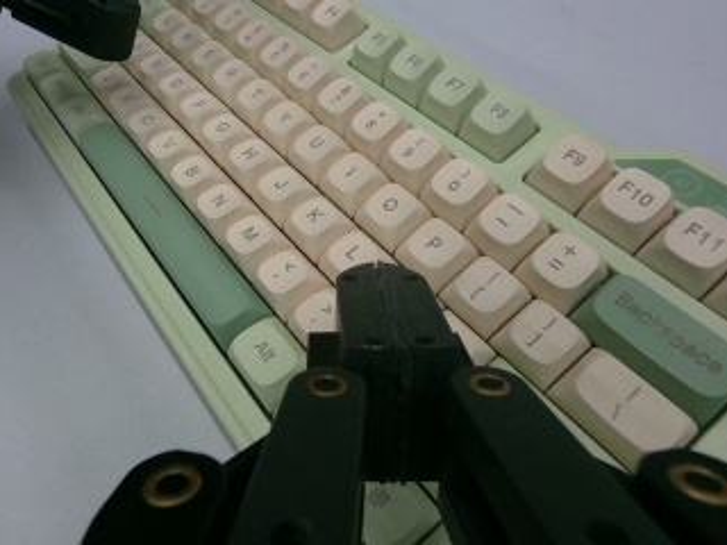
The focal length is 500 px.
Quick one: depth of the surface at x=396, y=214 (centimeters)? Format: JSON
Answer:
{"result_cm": 15.0}
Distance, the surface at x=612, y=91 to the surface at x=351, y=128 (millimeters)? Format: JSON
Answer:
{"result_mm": 117}
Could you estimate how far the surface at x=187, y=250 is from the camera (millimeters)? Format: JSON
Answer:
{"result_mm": 155}
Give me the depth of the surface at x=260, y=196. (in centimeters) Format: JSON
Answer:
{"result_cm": 16.3}
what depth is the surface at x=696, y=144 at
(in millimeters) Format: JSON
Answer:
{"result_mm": 191}
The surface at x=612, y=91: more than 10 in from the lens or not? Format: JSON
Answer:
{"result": false}
